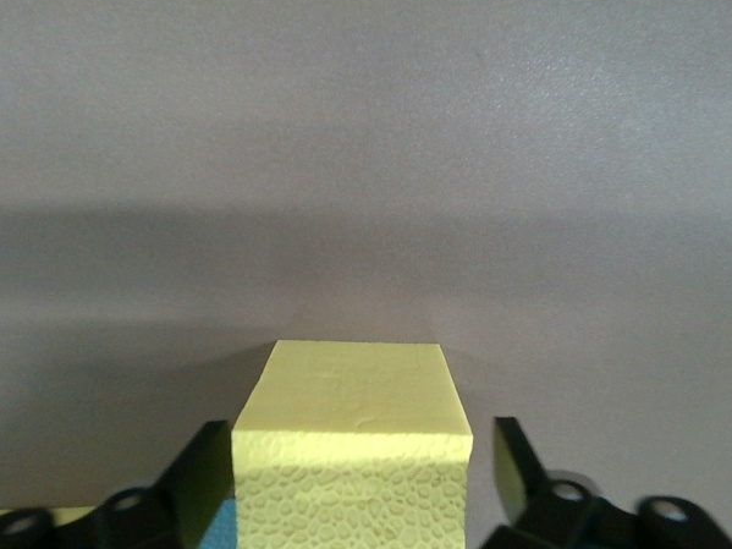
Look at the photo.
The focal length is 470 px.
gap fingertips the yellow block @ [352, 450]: 5.3 cm
